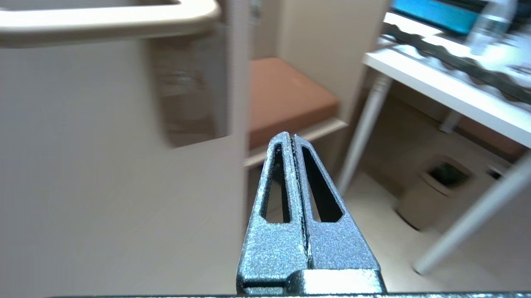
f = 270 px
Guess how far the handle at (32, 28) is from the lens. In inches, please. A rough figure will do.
It's roughly 5 in from the lens.

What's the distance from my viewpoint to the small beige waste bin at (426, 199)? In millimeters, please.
Close to 1149 mm.

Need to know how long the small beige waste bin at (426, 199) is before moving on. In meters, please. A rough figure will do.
I'd put the small beige waste bin at (426, 199) at 0.35 m.

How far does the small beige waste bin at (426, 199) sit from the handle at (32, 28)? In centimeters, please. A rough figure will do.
roughly 131 cm

